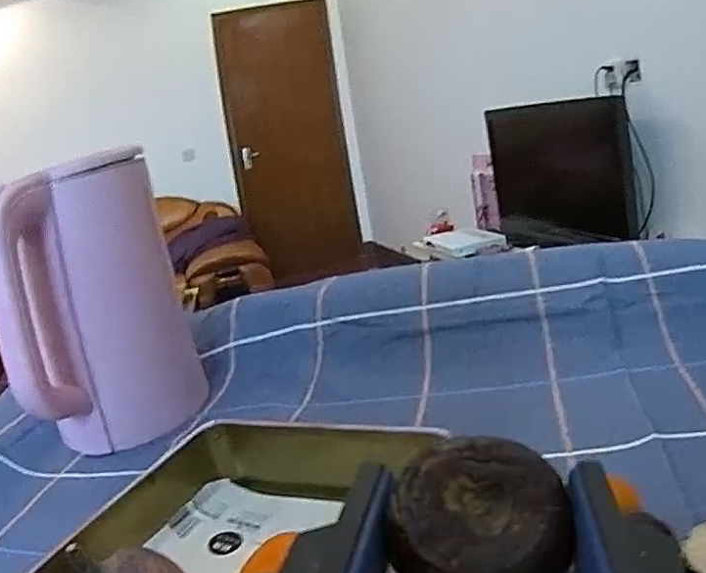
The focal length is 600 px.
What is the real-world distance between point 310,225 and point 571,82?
9.429 ft

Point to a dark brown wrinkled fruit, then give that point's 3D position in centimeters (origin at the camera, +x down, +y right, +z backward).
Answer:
[480, 541], at (4.4, 2.1, -9.5)

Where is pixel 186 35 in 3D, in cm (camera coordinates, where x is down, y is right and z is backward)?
(-182.6, -129.1, -404.2)

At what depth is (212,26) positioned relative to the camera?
13.410 ft

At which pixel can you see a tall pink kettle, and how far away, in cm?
[91,306], 40.5 cm

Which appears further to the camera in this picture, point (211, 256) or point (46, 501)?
point (211, 256)

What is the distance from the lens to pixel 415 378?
17.02 inches

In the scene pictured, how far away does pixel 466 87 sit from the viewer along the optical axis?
2.644 m

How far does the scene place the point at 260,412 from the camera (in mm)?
435

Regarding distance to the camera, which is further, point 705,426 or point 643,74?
point 643,74

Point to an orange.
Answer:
(267,557)

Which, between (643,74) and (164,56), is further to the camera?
(164,56)

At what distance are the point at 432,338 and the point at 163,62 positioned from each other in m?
4.213

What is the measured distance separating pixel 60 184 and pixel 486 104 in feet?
7.787

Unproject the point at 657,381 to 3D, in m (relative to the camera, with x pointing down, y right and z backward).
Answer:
(0.061, 0.195, -0.348)

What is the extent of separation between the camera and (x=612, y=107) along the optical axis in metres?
1.513

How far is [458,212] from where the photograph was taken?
10.002ft

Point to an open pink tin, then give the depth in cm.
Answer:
(321,443), 29.7 cm

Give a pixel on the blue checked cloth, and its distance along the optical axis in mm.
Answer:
(595,345), 403 mm

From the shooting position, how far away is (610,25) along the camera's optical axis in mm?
1617

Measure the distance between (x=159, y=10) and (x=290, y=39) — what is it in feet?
3.412

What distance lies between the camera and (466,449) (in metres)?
0.107
